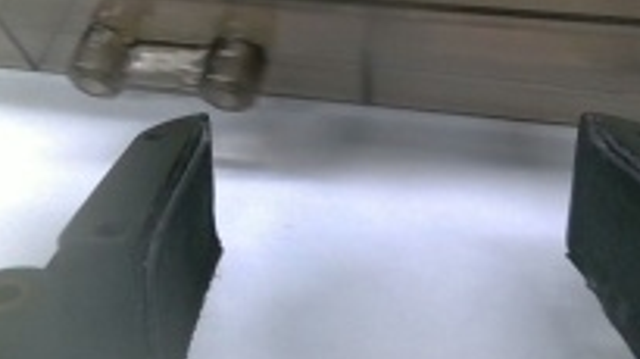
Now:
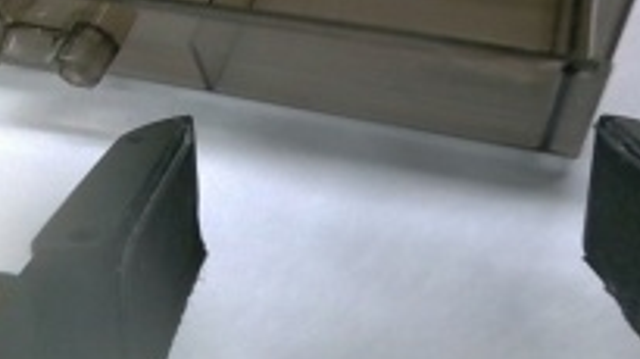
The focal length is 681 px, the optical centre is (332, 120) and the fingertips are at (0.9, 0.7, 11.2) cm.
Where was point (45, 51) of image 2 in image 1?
[184, 72]
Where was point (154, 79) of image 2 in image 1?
[306, 96]
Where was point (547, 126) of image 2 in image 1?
out of view
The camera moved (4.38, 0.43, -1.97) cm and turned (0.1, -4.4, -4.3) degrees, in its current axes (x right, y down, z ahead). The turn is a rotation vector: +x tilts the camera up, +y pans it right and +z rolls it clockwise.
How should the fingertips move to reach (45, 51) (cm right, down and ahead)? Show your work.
Same point in image 1: (184, 72)
Lens distortion: small
Without the rotation = (184, 72) rotated by (-0.1, 4.4, 4.3) degrees = (242, 65)
Parallax in x = 242 − 45 = 197 px
Pixels from centre = 242 − 332 = -90 px
Depth = (focal length × move right − pixels from centre × move ahead) ÷ parallax = (681 × 4.38 − (-90) × (-1.97)) ÷ 197 = (2982.78 − 177.3) ÷ 197 = 2805.48 ÷ 197 = 14.2 cm
Right of the camera = (x − centre x) × depth ÷ focal length = (45 − 332) × 14.2 ÷ 681 = -6.0 cm
Down from the camera = (y − centre y) × depth ÷ focal length = (51 − 120) × 14.2 ÷ 681 = -1.4 cm
From the fingertips = (right, down, depth) − fingertips = (-6.0, -1.4, 14.2) − (0.9, 0.7, 11.2) = (-6.9, -2.1, 3.0) cm
Between the fingers? no
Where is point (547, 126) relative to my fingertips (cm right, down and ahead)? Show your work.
Same point in image 1: out of view, so can't triangulate
Depth ≈ 13.5 cm
Right of the camera = (x − centre x) × depth ÷ focal length = (547 − 332) × 13.5 ÷ 681 = 4.3 cm
Down from the camera = (y − centre y) × depth ÷ focal length = (126 − 120) × 13.5 ÷ 681 = 0.1 cm
From the fingertips = (right, down, depth) − fingertips = (4.3, 0.1, 13.5) − (0.9, 0.7, 11.2) = (3.4, -0.6, 2.3) cm
Between the fingers? no
